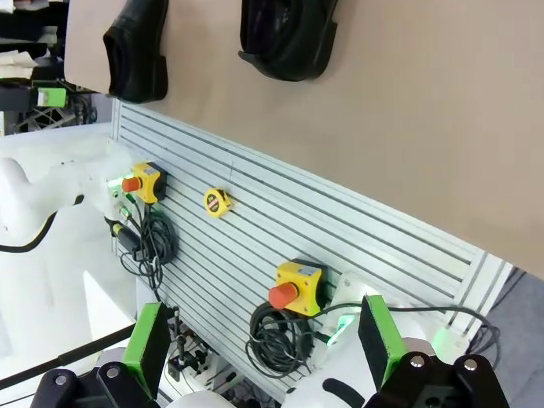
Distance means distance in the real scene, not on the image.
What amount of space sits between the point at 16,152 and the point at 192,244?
4.477 feet

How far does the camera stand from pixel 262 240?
71.7 cm

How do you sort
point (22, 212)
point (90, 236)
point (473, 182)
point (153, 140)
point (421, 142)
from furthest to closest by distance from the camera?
point (90, 236) > point (153, 140) > point (22, 212) > point (421, 142) > point (473, 182)

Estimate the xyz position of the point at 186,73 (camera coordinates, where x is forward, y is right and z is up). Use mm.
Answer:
(547, -136, 210)

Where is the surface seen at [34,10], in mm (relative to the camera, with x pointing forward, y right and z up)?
(1313, -1143, 943)

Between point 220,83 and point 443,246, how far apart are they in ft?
1.317

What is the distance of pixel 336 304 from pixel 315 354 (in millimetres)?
133

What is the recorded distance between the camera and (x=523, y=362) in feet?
3.547

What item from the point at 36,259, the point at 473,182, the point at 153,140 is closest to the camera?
the point at 473,182

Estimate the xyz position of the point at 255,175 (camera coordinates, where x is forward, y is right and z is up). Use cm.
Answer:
(69.0, -3.1, 5.4)

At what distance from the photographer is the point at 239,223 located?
2.461 feet

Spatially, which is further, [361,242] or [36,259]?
[36,259]

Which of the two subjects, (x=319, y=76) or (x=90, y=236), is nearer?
(x=319, y=76)

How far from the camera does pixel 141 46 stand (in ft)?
1.689

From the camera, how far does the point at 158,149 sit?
0.883 metres

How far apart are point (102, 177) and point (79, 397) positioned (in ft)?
2.909

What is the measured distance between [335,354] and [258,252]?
0.991ft

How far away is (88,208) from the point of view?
6.247ft

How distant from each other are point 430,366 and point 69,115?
3435mm

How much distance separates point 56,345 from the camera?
182.9cm

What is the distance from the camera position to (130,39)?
498mm

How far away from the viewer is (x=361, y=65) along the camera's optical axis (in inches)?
14.45
